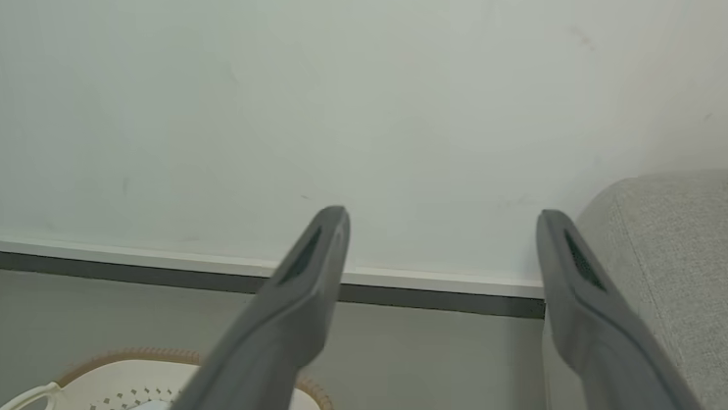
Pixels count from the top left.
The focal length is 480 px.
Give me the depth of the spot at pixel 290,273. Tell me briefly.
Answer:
0.093 m, roughly.
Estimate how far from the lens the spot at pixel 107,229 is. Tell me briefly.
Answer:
Looks like 0.848 m.
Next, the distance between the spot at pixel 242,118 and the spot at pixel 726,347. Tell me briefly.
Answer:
roughly 0.599 m
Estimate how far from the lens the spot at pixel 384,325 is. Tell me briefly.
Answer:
The camera is 0.757 m from the spot at pixel 384,325.
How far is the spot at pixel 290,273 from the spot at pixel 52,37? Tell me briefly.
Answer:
I get 0.742 m.
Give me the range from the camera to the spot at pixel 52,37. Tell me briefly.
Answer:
Close to 0.678 m.
